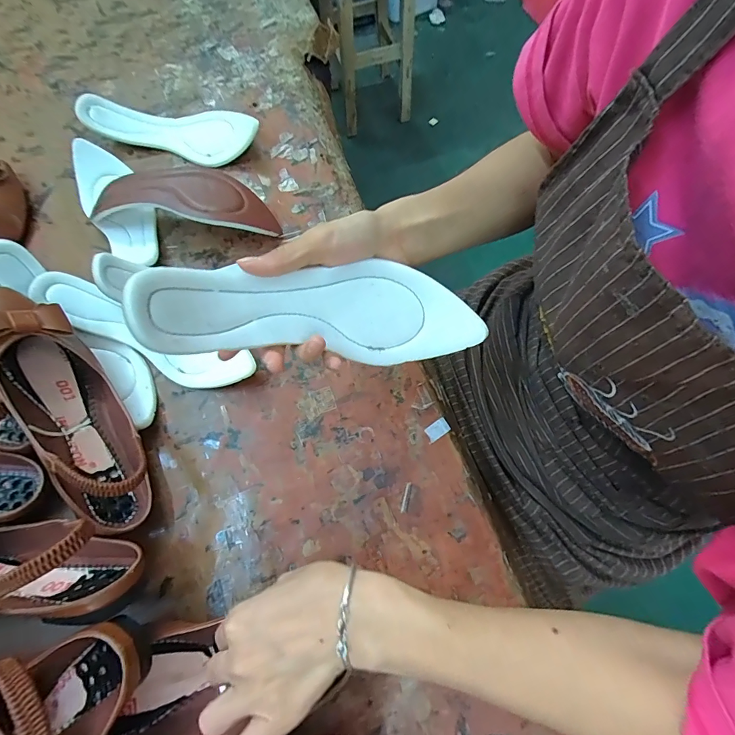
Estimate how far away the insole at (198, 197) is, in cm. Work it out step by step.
Edges: (92, 210), (281, 226)
Actual size ≈ 23.1 cm
Apparent size = √((281 - 92)² + (226 - 210)²) = 190 px
Focal length ≈ 390 px
Depth = focal length × actual size / apparent size = 390 × 23.1 / 190 = 47.4 cm
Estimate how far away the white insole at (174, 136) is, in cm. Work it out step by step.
Edges: (74, 113), (256, 135)
Actual size ≈ 24.7 cm
Apparent size = √((256 - 74)² + (135 - 113)²) = 183 px
Depth = focal length × actual size / apparent size = 390 × 24.7 / 183 = 52.6 cm
